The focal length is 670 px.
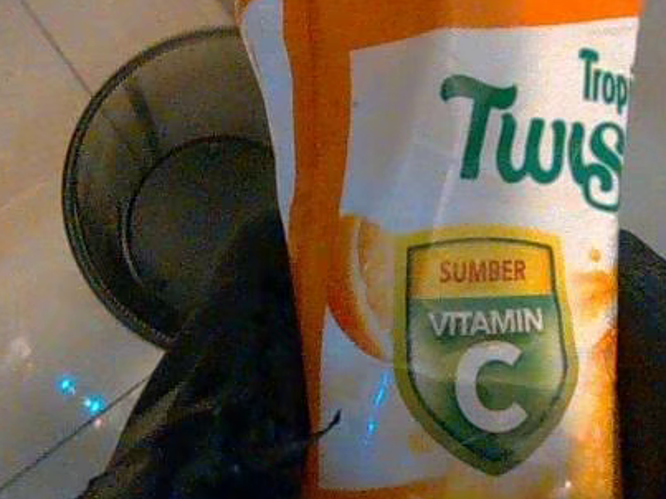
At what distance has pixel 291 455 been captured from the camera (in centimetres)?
6.5

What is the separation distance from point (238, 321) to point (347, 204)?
0.051 feet

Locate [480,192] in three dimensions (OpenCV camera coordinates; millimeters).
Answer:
(14, -5, 61)

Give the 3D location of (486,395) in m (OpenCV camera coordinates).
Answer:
(0.014, 0.013, 0.062)

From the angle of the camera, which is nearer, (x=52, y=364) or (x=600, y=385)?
(x=600, y=385)

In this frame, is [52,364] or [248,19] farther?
[52,364]

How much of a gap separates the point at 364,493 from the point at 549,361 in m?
0.021

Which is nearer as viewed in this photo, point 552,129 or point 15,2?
point 552,129

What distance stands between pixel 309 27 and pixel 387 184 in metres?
0.018

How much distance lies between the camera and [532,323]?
0.205 feet

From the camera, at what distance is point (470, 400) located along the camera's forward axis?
0.062m

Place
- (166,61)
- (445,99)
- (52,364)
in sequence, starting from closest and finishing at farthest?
(445,99) < (166,61) < (52,364)

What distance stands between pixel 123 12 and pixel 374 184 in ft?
2.543

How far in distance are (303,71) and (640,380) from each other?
45 mm

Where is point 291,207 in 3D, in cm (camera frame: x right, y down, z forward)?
(-0.4, -0.4, 7.0)

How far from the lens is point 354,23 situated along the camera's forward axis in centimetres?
6.3

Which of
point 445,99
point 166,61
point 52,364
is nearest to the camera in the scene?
point 445,99

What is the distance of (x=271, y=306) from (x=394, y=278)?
1.3cm

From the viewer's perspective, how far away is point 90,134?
53.2cm

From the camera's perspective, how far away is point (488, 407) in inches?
2.44

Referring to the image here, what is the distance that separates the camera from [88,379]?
0.705 meters

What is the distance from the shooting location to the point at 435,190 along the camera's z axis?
6.2cm

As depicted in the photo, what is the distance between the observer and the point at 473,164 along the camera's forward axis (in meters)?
0.061
